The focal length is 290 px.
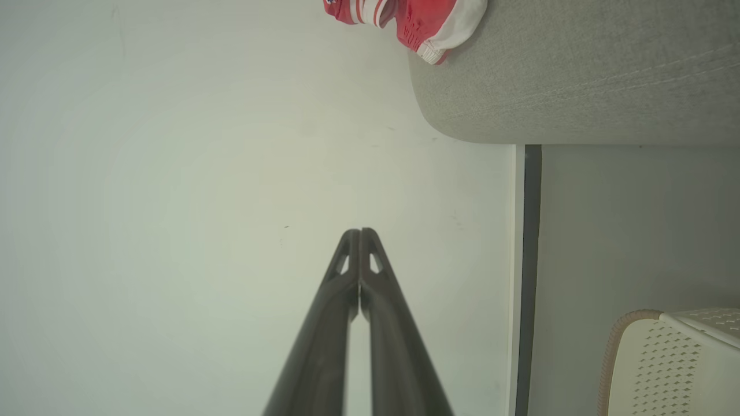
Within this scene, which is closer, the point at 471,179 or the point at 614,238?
the point at 614,238

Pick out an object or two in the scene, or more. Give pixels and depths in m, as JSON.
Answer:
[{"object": "seat", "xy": [577, 75], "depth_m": 0.185}]

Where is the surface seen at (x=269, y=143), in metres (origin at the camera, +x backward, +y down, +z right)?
(-0.587, -0.178, -0.212)

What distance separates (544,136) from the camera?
283 mm

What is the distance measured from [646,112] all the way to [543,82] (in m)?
0.07

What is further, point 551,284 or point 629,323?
point 551,284

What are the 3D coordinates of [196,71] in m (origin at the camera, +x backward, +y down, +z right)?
(-0.536, -0.306, -0.339)

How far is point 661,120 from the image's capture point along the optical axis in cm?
17.3

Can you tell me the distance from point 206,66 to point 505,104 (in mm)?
558

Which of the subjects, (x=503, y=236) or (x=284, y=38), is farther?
(x=503, y=236)

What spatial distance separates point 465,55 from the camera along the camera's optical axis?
0.28 metres

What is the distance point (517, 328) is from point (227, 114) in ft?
2.90

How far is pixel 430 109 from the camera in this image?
16.03 inches

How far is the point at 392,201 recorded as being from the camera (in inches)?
25.57

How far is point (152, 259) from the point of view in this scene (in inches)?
23.99

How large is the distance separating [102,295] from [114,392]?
0.27 m

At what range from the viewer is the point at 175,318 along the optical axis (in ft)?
2.12

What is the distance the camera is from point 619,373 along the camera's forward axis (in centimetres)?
40.0
